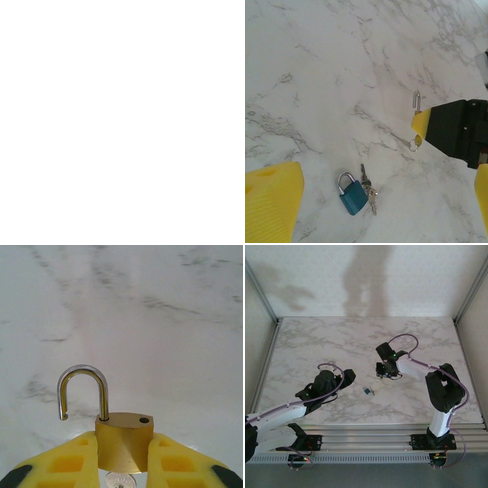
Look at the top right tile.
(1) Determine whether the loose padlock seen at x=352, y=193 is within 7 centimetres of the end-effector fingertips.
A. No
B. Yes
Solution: A. No
